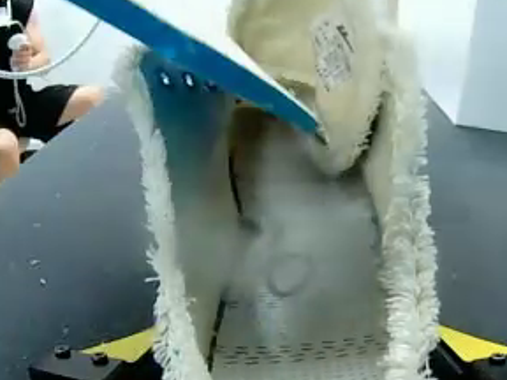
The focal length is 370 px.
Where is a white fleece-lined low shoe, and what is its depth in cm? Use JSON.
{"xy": [293, 310], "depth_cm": 12.9}
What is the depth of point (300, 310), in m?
0.13
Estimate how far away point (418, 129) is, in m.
0.10
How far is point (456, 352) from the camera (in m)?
0.08
